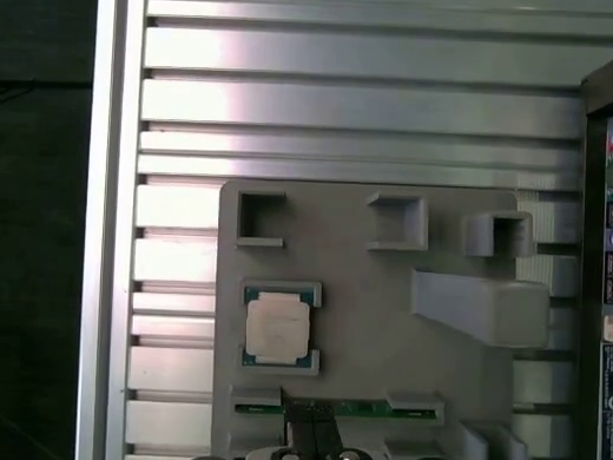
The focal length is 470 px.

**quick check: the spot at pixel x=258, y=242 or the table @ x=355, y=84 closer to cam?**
the spot at pixel x=258, y=242

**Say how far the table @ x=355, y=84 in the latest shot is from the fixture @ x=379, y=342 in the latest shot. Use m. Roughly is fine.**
0.19 m

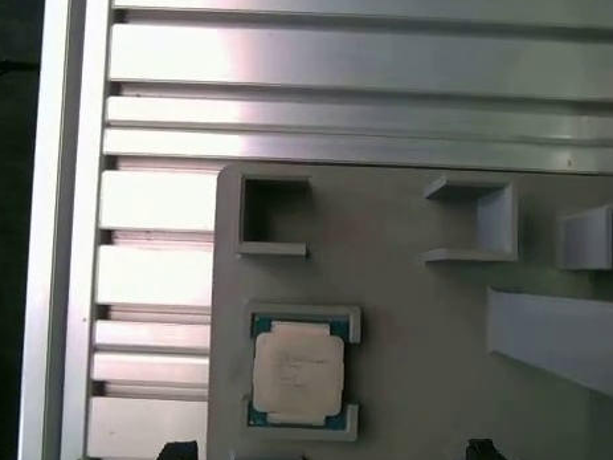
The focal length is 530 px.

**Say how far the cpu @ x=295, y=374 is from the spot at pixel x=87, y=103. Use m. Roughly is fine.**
0.18 m

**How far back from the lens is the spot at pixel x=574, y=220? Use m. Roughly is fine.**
0.26 m

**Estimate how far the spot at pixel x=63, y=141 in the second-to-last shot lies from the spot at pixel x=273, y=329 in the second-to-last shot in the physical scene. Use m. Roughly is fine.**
1.09 m

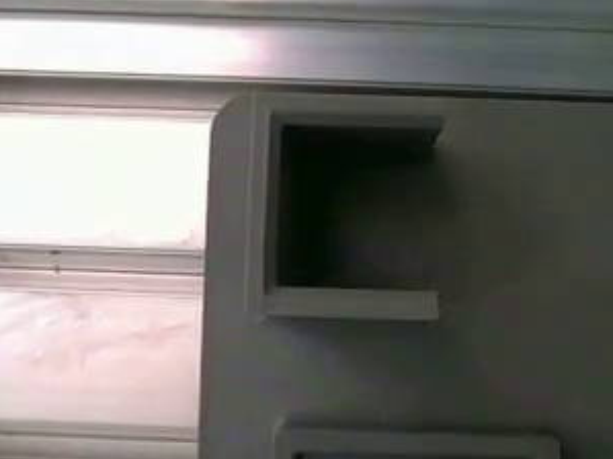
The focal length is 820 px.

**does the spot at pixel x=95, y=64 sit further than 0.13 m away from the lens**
yes

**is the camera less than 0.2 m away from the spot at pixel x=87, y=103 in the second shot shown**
no

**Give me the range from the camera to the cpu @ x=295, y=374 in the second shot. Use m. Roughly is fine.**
0.25 m

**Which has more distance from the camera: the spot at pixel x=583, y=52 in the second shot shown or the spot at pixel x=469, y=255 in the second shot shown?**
the spot at pixel x=583, y=52 in the second shot shown

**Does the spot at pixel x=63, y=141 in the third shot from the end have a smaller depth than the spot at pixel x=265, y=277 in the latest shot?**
no

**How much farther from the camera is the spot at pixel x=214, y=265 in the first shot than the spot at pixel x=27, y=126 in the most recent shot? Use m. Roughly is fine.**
0.15 m

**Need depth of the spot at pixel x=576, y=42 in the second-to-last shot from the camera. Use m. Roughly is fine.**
0.29 m

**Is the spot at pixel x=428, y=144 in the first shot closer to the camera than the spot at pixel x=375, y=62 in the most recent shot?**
no

